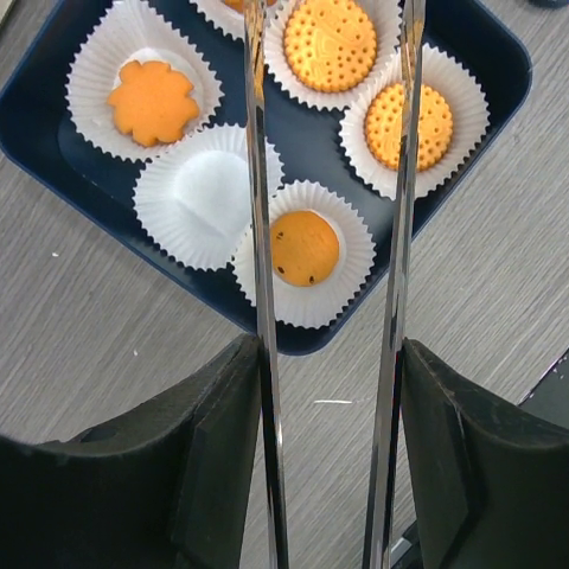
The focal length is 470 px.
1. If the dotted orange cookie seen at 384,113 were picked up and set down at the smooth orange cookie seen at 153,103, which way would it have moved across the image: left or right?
Left
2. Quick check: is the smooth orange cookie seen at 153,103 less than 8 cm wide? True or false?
True
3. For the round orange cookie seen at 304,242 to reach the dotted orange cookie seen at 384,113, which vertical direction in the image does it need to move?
Up
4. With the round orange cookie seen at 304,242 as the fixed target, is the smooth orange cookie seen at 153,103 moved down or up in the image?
Down
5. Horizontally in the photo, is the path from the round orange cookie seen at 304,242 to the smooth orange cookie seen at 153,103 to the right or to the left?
Left
